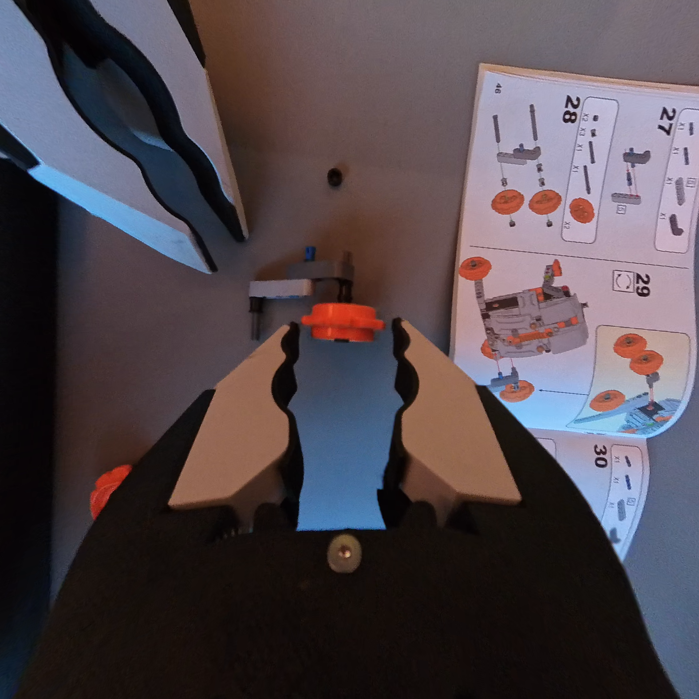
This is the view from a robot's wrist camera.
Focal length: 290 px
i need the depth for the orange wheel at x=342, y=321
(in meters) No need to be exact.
approximately 0.12 meters
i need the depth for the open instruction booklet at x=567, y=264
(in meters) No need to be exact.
approximately 0.15 meters
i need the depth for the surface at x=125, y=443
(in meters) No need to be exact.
approximately 0.17 meters
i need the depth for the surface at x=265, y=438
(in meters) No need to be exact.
approximately 0.08 meters
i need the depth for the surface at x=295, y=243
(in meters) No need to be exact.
approximately 0.16 meters
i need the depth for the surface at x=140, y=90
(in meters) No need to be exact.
approximately 0.11 meters
